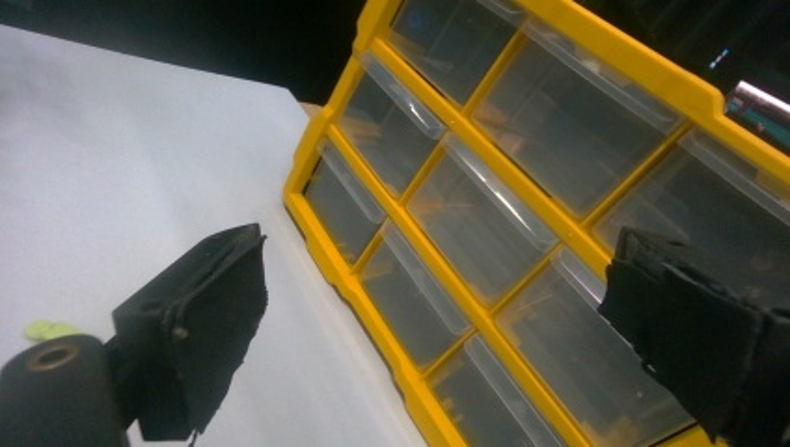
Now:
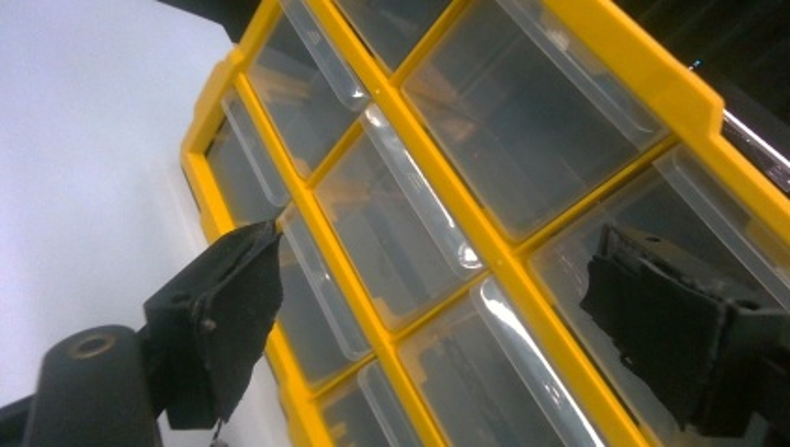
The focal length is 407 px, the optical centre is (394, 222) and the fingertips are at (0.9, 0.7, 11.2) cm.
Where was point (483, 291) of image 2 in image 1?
[561, 259]
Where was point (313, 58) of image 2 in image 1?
[397, 104]
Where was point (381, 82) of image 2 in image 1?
[454, 115]
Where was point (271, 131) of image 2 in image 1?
[363, 165]
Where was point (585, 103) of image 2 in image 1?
[619, 107]
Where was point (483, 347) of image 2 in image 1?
[569, 305]
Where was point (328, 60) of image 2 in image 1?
[409, 104]
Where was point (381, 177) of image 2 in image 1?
[462, 186]
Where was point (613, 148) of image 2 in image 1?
[647, 135]
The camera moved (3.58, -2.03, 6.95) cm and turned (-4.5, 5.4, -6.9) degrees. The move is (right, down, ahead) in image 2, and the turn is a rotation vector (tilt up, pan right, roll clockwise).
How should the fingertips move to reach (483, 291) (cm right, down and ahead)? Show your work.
In image 1: (561, 259)
Lens distortion: small
Corrected for the turn = (561, 259) rotated by (4.5, -5.4, 6.9) degrees = (514, 243)
Parallax in y = 243 − 291 = -48 px
Pixels from centre = 243 − 222 = 21 px
Depth = (focal length × move down − pixels from centre × move ahead) ÷ parallax = (407 × (-2.03) − 21 × 6.95) ÷ (-48) = (-826.21 − 145.95) ÷ (-48) = -972.16 ÷ (-48) = 20.3 cm
Right of the camera = (x − centre x) × depth ÷ focal length = (483 − 394) × 20.3 ÷ 407 = 4.4 cm
Down from the camera = (y − centre y) × depth ÷ focal length = (291 − 222) × 20.3 ÷ 407 = 3.4 cm
From the fingertips = (right, down, depth) − fingertips = (4.4, 3.4, 20.3) − (0.9, 0.7, 11.2) = (3.5, 2.7, 9.1) cm
Would the fingertips close on that exact spot? no
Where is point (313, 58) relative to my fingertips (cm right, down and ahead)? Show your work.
In image 1: (397, 104)
Lens distortion: small
Corrected for the turn = (397, 104) rotated by (4.5, -5.4, 6.9) degrees = (375, 67)
Parallax in x = 375 − 313 = 62 px
Pixels from centre = 375 − 394 = -19 px
Depth = (focal length × move right − pixels from centre × move ahead) ÷ parallax = (407 × 3.58 − (-19) × 6.95) ÷ 62 = (1457.06 − (-132.05)) ÷ 62 = 1589.11 ÷ 62 = 25.6 cm
Right of the camera = (x − centre x) × depth ÷ focal length = (313 − 394) × 25.6 ÷ 407 = -5.1 cm
Down from the camera = (y − centre y) × depth ÷ focal length = (58 − 222) × 25.6 ÷ 407 = -10.3 cm
From the fingertips = (right, down, depth) − fingertips = (-5.1, -10.3, 25.6) − (0.9, 0.7, 11.2) = (-6.0, -11.0, 14.4) cm
Would the fingertips close on that exact spot? no
